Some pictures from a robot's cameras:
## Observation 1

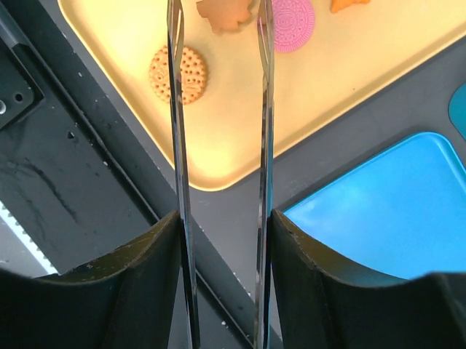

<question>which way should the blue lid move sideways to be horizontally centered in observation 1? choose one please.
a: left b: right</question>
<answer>a</answer>
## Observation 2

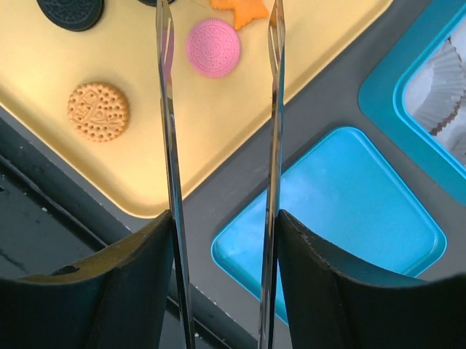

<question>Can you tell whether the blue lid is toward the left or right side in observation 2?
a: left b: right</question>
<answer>b</answer>
